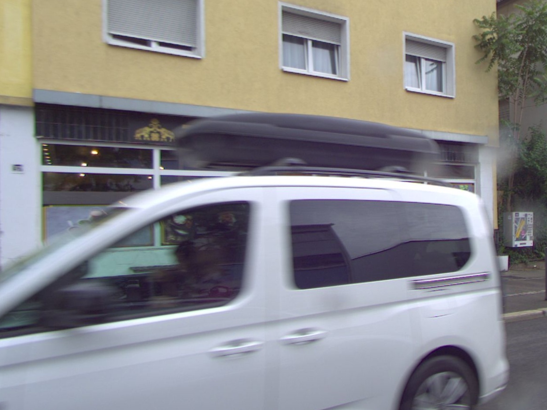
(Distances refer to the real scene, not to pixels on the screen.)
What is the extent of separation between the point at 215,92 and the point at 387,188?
7.49 meters

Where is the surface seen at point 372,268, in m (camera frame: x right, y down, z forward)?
(0.59, 0.36, 2.71)

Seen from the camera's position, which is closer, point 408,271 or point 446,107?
point 408,271

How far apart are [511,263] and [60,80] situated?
322 inches

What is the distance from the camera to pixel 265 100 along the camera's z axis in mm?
10275

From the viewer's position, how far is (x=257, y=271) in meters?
3.51

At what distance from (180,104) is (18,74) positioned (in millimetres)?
2644

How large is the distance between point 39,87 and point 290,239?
7.25 meters

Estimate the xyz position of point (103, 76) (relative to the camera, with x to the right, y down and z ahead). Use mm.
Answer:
(-3063, -2266, 9115)

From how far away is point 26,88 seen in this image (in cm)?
868

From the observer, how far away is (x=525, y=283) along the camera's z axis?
3285mm

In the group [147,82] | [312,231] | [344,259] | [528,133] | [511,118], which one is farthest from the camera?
[528,133]

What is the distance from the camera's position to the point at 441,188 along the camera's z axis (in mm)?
3125

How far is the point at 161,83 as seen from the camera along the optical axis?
9.51m

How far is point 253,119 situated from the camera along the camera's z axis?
10285 millimetres

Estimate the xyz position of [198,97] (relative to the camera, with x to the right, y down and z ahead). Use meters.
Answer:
(-1.46, -2.09, 9.72)

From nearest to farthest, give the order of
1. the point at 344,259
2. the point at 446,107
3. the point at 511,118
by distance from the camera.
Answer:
the point at 344,259 → the point at 446,107 → the point at 511,118

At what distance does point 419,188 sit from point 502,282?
0.93 meters

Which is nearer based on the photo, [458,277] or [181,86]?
[458,277]

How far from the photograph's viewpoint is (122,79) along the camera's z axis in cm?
924

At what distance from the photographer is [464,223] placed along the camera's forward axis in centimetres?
307

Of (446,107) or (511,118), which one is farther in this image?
(511,118)

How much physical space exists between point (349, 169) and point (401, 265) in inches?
26.2
